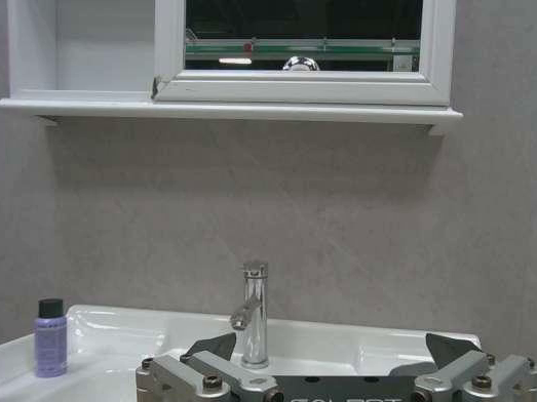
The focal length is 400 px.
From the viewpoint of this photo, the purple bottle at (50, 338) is 63.2cm away.
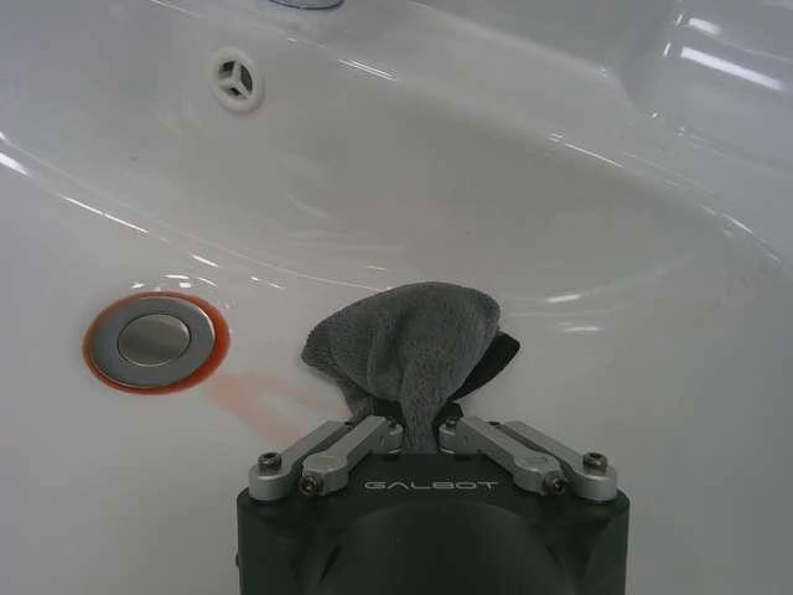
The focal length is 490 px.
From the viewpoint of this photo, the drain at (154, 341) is 25.1cm away.
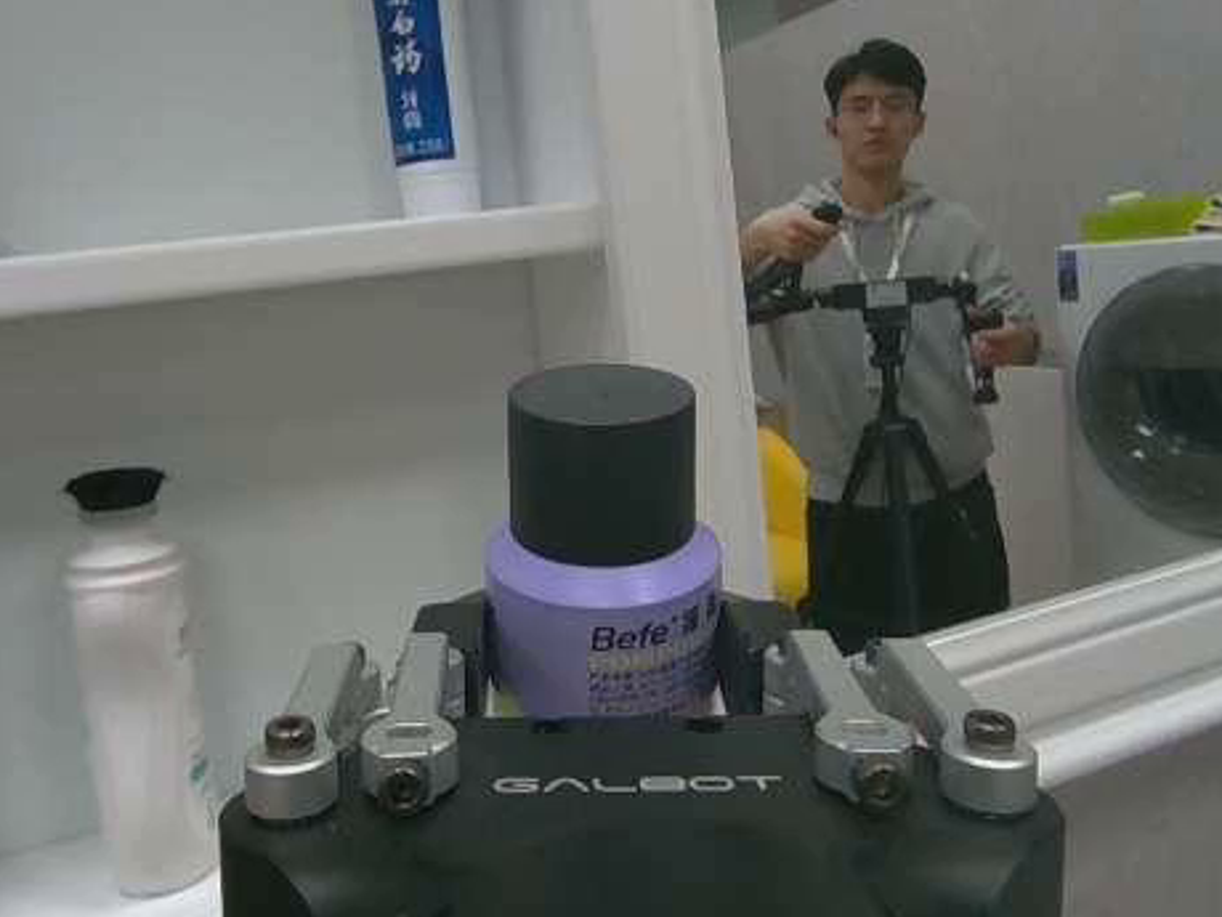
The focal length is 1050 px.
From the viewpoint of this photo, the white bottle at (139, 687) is 34.5cm away.
